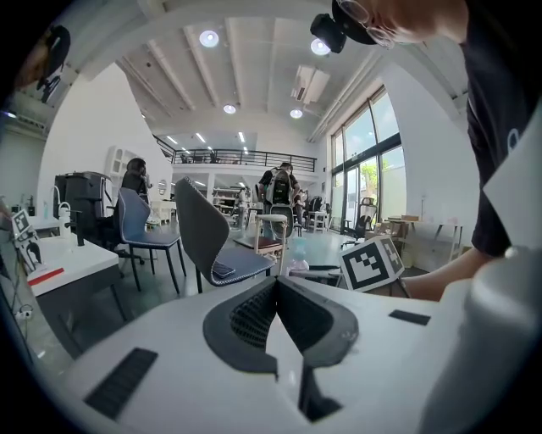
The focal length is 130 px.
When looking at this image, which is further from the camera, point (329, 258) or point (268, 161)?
point (268, 161)

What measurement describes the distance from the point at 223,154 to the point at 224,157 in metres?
0.273

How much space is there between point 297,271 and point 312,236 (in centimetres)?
362.2

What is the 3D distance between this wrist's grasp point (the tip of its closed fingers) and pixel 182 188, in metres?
0.496

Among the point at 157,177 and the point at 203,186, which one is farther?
the point at 203,186

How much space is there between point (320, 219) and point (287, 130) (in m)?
4.682

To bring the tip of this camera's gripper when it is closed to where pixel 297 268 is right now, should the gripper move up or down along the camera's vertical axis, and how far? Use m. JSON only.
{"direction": "down", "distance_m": 0.065}

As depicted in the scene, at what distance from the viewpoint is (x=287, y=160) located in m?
5.926

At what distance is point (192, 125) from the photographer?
5.166 m

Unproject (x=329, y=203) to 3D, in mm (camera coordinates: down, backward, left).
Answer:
(-451, -5095, -2365)

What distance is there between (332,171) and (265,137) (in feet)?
11.710

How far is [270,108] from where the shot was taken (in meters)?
5.190

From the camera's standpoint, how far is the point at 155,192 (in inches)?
116.87

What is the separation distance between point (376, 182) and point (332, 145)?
9.995ft

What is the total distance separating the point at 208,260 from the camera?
0.409 metres

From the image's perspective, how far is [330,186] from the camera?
5092 mm

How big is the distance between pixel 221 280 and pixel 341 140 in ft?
19.521

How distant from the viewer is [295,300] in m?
0.081

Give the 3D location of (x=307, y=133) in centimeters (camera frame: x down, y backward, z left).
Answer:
(-414.1, -578.9, -176.0)

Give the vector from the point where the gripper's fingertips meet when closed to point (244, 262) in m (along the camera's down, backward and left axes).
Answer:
(0.204, -0.547, 0.164)

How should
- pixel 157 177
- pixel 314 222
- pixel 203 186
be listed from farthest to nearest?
pixel 203 186
pixel 314 222
pixel 157 177

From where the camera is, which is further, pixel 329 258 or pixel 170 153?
pixel 170 153

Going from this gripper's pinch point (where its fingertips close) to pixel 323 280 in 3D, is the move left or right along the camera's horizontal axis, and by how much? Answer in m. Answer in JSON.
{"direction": "right", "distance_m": 0.076}

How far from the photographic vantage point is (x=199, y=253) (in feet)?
1.420

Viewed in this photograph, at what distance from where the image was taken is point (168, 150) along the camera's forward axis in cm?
476.2

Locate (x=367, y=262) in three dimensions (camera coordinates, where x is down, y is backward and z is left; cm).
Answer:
(6.7, -14.9, -13.2)

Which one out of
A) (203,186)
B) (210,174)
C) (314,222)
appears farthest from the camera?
(203,186)
